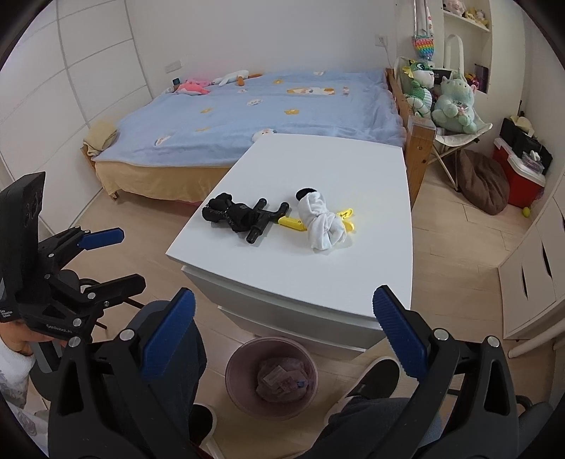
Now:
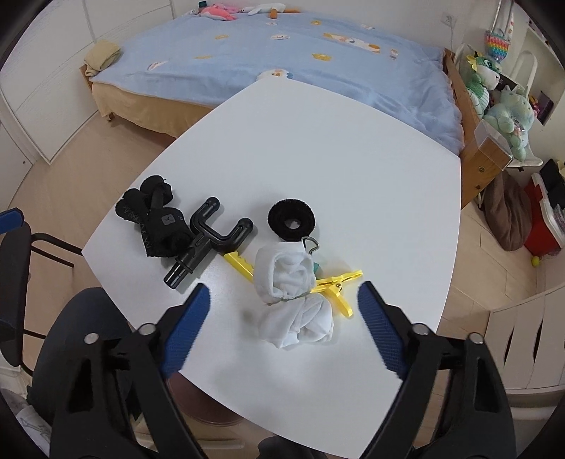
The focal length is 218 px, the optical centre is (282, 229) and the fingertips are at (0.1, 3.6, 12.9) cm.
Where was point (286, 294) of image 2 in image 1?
[317, 212]
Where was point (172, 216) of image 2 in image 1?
[244, 205]
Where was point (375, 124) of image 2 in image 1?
[340, 146]
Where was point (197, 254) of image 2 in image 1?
[263, 222]
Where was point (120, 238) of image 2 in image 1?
[203, 234]
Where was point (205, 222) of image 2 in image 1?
[262, 209]
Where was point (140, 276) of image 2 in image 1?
[226, 248]
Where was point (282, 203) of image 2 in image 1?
[301, 190]
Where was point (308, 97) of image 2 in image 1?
[294, 142]
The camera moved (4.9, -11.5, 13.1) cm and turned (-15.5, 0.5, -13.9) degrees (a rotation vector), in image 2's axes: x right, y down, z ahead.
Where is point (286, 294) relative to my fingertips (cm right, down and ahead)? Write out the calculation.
Same point in image 1: (317, 212)
Lens distortion: small
With the camera's turn undone = (317, 212) rotated by (15.5, -0.5, 13.9) degrees = (328, 160)
Disparity in y = 160 - 294 = -134 px
Pixels from centre = 160 - 229 = -69 px
Depth = (focal length · move down - pixels from centre · move ahead) / disparity = (218 · (-11.5) - (-69) · 13.1) / (-134) = (-2507 - (-903.9)) / (-134) = -1603.1 / (-134) = 12.0 cm
Right of the camera = (x - centre x) · depth / focal length = (286 - 282) · 12.0 / 218 = 0.2 cm
Down from the camera = (y - centre y) · depth / focal length = (294 - 229) · 12.0 / 218 = 3.6 cm
From the fingertips = (right, down, depth) - fingertips = (0.2, 3.6, 12.0) - (0.1, 3.6, 12.9) = (0.1, 0.0, -0.9) cm
Between the fingers? yes
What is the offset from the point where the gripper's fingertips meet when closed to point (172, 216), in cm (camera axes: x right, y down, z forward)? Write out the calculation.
Same point in image 1: (244, 205)
Lens distortion: too large to triangulate
Depth ≈ 15.4 cm
Right of the camera ≈ -8.5 cm
Down from the camera ≈ -1.0 cm
From the fingertips = (right, down, depth) - fingertips = (-8.5, -1.0, 15.4) - (0.1, 3.6, 12.9) = (-8.6, -4.6, 2.5) cm
Between the fingers? no
